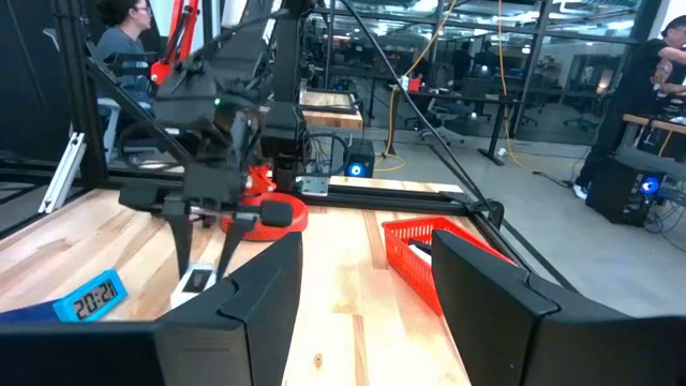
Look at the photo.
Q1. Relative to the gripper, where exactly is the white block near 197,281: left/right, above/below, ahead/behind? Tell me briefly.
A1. Go 16.7 cm left, 17.1 cm down and 22.5 cm forward.

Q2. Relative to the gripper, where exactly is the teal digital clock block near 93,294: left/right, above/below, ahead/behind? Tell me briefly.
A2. Go 26.1 cm left, 16.6 cm down and 19.5 cm forward.

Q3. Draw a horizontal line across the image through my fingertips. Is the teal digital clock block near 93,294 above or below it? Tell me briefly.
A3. In the image, the teal digital clock block near 93,294 is below the fingertips.

